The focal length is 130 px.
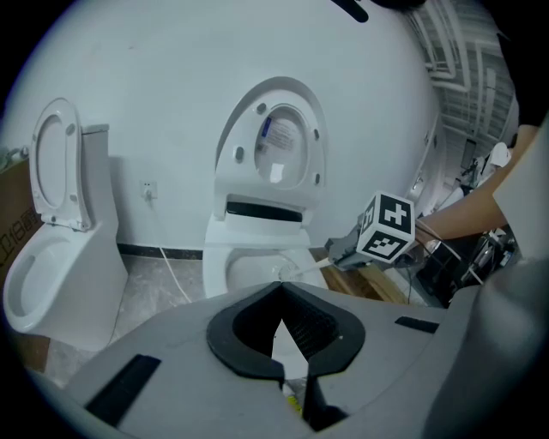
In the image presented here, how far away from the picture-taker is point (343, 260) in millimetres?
270

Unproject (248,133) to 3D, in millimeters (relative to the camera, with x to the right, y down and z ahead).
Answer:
(-88, -256, 343)

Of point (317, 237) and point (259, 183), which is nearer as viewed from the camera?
point (259, 183)

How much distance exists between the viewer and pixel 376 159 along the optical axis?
0.818 m

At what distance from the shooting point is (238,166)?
0.351m

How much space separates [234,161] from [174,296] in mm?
702

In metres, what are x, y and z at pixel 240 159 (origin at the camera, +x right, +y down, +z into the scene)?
(-0.107, -0.169, 0.347)

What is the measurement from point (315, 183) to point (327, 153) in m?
0.153

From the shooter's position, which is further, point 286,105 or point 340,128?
point 340,128

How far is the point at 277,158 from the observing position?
0.473 meters

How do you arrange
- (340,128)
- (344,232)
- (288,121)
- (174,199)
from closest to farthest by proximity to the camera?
(288,121)
(174,199)
(340,128)
(344,232)

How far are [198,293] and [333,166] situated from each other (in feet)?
3.427

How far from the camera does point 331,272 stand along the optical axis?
907 millimetres

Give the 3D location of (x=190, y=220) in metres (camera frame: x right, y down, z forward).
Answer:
(-0.443, 0.012, 0.590)

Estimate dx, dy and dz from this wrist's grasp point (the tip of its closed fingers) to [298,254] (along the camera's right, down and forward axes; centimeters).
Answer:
(7.5, 9.2, 40.2)

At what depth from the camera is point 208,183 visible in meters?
0.532

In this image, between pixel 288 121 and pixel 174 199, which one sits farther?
pixel 174 199

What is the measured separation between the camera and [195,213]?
1.907 ft

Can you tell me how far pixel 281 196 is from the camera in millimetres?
440

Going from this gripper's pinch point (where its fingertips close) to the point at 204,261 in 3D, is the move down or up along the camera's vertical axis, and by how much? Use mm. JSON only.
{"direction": "down", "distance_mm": 69}

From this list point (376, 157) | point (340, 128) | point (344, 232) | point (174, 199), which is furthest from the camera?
point (344, 232)

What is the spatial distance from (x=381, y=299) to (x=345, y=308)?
1.022 meters

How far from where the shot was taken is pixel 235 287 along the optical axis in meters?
0.442

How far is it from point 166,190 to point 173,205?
0.077 metres

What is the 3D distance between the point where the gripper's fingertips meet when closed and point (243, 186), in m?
0.325

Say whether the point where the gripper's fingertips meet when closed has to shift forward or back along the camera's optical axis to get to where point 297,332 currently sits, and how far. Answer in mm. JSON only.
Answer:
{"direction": "back", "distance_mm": 28}

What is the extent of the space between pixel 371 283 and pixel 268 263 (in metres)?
0.787
